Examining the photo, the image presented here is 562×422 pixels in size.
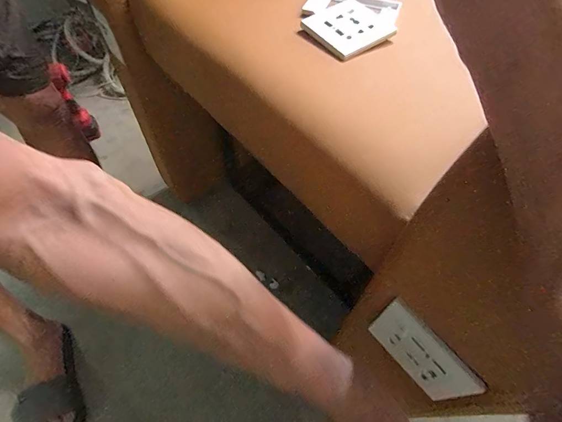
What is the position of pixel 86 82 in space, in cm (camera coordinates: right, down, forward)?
(-81.9, -54.4, 135.2)

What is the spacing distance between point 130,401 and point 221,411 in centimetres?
23.8

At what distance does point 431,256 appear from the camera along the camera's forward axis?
23.9 cm

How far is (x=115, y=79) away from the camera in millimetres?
1329

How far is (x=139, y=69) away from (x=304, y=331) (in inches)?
21.84

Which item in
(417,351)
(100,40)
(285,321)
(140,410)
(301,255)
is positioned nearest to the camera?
(285,321)

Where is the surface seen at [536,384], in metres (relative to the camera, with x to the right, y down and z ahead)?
(0.160, 0.109, 0.201)

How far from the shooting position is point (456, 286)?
0.753ft

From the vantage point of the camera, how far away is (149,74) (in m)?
0.583

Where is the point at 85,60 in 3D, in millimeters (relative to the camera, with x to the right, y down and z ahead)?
(-819, -631, 1343)

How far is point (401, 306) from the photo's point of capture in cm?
27.2

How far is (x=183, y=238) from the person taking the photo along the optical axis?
0.765 ft

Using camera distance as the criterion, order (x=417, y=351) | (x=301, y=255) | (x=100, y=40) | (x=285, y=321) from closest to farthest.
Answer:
(x=285, y=321)
(x=417, y=351)
(x=301, y=255)
(x=100, y=40)

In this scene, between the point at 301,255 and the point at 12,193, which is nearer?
the point at 12,193

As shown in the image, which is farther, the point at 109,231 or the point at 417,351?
the point at 417,351

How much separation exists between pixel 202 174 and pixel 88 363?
0.531 meters

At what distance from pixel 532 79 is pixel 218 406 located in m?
0.745

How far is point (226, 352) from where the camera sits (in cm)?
23.1

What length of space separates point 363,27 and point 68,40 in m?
1.416

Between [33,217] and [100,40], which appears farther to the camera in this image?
[100,40]

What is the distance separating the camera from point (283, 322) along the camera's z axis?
9.64 inches

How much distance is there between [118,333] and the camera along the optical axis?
799 millimetres
